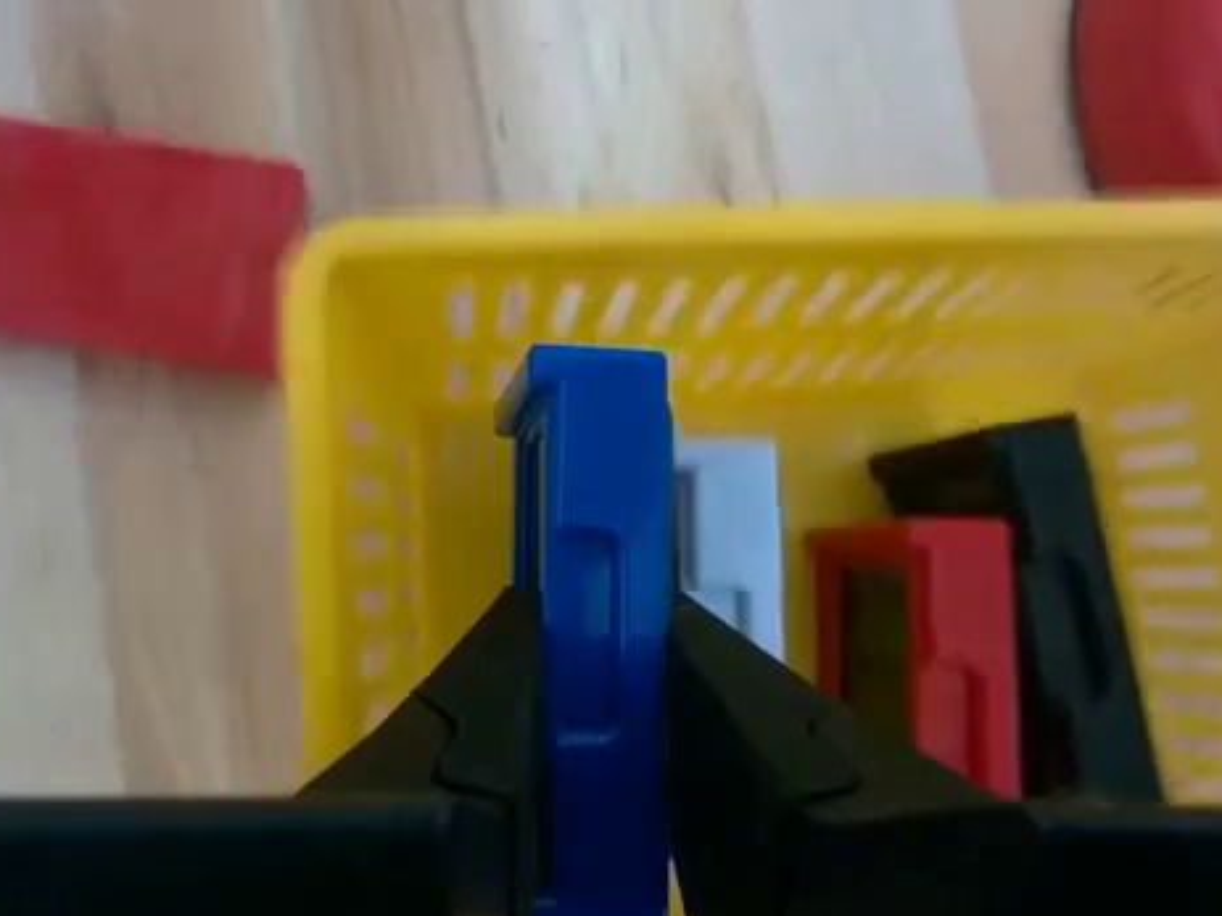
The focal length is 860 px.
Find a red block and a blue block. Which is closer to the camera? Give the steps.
Red block: pixel (77, 238), depth: about 13.3 cm
Blue block: pixel (581, 407), depth: about 9.4 cm
Depths: 9.4 < 13.3
Answer: blue block
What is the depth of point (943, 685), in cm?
11.9
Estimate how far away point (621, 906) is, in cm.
8.8
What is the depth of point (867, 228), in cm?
10.1
